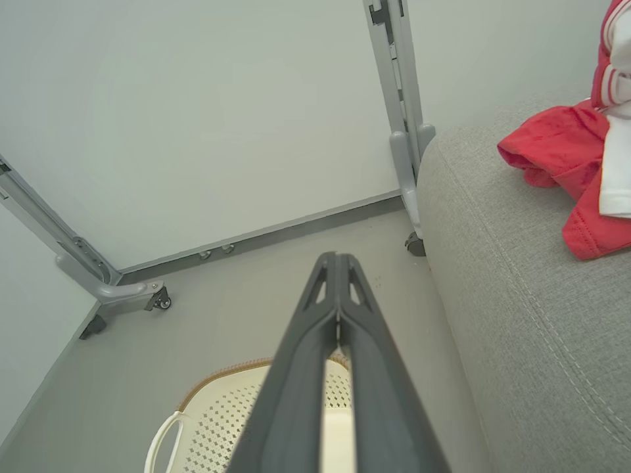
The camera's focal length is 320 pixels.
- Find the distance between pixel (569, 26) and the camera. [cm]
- I'd say 62.1 cm.
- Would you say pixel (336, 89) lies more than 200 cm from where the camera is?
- no
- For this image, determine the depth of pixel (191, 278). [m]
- Around 1.030 m.
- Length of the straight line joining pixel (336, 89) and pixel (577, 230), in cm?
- Looks like 60.3 cm.
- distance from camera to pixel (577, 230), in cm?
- It's roughly 23.3 cm from the lens.
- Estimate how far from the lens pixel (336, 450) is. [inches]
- I'd say 18.6 in.
